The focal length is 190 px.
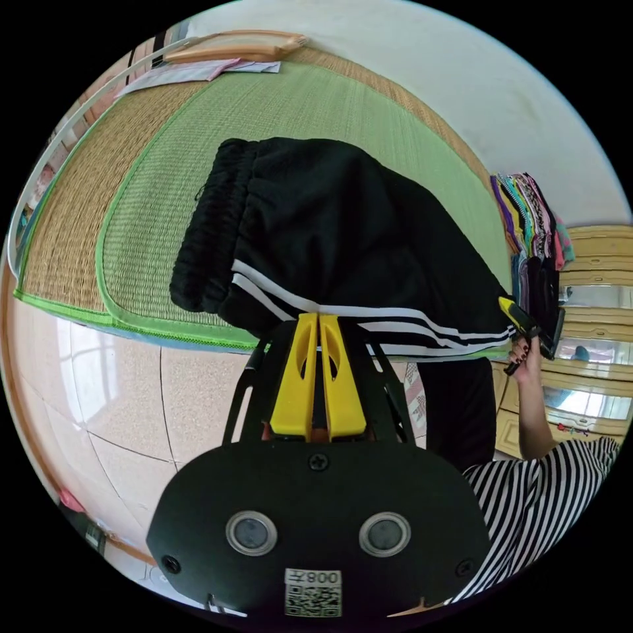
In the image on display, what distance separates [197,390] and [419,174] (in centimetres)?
108.6

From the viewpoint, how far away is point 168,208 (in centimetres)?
15.7

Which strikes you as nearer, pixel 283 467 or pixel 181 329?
pixel 283 467

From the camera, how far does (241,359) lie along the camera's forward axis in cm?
75.5

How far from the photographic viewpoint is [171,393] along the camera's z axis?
0.645 meters

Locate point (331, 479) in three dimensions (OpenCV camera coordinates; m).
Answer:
(0.004, 0.045, 0.042)

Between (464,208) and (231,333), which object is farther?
(464,208)

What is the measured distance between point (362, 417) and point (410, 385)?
4.166ft

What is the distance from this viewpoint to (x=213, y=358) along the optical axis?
71.8cm

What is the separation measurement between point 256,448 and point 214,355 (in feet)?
2.613

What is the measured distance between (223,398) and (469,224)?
115.9cm

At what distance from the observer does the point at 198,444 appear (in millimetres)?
687

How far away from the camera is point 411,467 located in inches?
1.68

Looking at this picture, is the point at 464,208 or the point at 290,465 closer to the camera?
the point at 290,465

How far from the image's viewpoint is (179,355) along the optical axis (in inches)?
26.03

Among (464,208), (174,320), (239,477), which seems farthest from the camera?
(464,208)

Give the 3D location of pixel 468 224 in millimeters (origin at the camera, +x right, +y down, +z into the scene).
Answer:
(464, -302, 412)

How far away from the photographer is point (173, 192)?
0.516 feet

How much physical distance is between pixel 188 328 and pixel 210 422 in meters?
0.797

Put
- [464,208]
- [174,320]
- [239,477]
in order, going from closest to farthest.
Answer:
[239,477] < [174,320] < [464,208]

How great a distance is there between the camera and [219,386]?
72.7cm

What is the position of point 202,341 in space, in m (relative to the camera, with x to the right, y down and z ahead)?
(-0.129, 0.022, 0.183)

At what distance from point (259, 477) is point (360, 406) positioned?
0.150 feet
